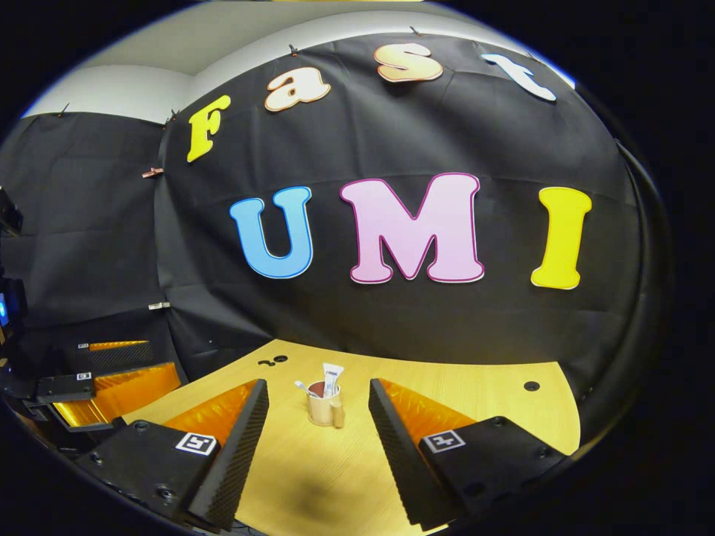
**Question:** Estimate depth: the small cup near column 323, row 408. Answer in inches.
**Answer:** 18.2

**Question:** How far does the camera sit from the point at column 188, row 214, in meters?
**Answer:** 0.775

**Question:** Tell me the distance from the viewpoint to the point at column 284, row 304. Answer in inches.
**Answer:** 32.0

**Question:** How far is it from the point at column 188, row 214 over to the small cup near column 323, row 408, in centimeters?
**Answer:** 92.9

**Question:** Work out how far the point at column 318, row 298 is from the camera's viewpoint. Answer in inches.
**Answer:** 29.4

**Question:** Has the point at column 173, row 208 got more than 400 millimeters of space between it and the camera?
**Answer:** Yes.

